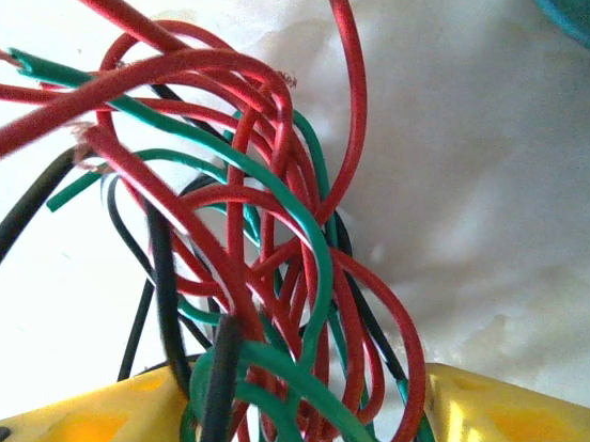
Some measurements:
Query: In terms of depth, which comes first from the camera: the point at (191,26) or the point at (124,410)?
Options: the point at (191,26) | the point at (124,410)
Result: the point at (124,410)
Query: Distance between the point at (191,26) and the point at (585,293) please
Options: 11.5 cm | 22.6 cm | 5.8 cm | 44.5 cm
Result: 11.5 cm
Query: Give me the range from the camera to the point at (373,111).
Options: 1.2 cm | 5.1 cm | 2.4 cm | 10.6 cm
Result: 10.6 cm
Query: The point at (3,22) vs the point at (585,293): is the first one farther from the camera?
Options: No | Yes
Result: Yes
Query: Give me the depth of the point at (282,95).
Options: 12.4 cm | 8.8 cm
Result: 8.8 cm
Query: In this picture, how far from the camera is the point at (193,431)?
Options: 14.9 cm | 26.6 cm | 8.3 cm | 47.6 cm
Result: 8.3 cm
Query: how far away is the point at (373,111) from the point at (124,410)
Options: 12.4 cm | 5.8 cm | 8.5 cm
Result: 8.5 cm
